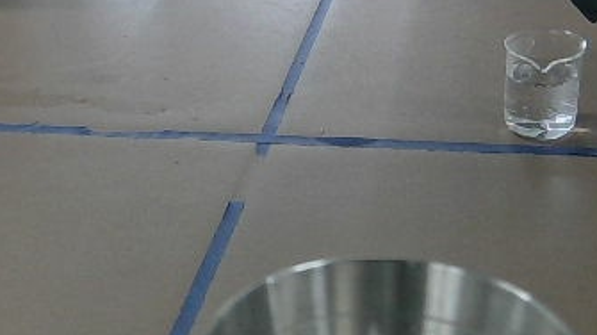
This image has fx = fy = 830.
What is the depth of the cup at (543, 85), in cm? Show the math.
Physical span ~ 4.5 cm
Endpoints: (505, 85), (578, 85)
Span in the image = 578 - 505 = 73 px
Depth = focal length * physical span / span in the image = 830 * 4.5 / 73 = 51.2 cm
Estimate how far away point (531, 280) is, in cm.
43.0
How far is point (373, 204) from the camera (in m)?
0.495
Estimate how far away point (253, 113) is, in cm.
59.8
